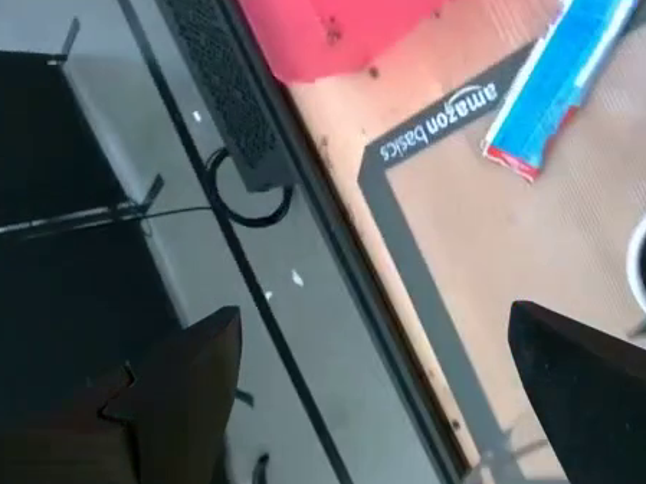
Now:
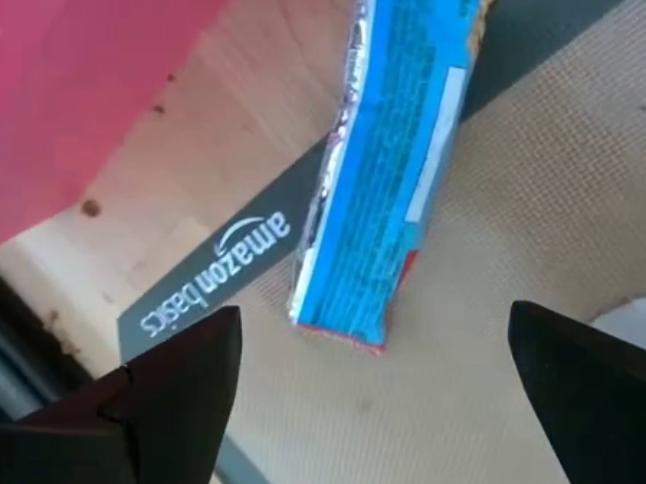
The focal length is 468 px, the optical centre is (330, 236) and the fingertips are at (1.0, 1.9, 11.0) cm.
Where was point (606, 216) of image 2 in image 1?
out of view
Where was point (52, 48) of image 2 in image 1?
out of view
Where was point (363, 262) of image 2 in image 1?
[542, 106]
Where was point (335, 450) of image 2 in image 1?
[482, 248]
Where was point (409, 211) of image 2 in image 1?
[577, 78]
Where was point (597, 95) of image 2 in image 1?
out of view
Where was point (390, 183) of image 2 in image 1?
[572, 58]
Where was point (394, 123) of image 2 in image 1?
[585, 24]
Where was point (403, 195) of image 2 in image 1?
[577, 67]
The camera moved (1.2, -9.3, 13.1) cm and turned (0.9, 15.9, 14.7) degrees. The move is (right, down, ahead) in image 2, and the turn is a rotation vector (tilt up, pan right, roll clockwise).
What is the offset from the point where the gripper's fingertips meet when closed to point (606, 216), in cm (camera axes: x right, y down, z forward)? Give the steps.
In image 1: out of view, so can't triangulate
Estimated depth ≈ 14.0 cm
Right of the camera = (x − centre x) × depth / focal length = (606 − 330) × 14.0 / 468 = 8.3 cm
Down from the camera = (y − centre y) × depth / focal length = (216 − 236) × 14.0 / 468 = -0.6 cm
Offset = (right, down, depth) − fingertips = (8.3, -0.6, 14.0) − (1.0, 1.9, 11.0) = (7.3, -2.5, 3.0) cm
Between the fingers? no
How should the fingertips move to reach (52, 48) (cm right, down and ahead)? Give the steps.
In image 1: out of view, so can't triangulate
Estimated depth ≈ 10.6 cm
Right of the camera = (x − centre x) × depth / focal length = (52 − 330) × 10.6 / 468 = -6.3 cm
Down from the camera = (y − centre y) × depth / focal length = (48 − 236) × 10.6 / 468 = -4.3 cm
Offset = (right, down, depth) − fingertips = (-6.3, -4.3, 10.6) − (1.0, 1.9, 11.0) = (-7.3, -6.2, -0.4) cm
Between the fingers? no
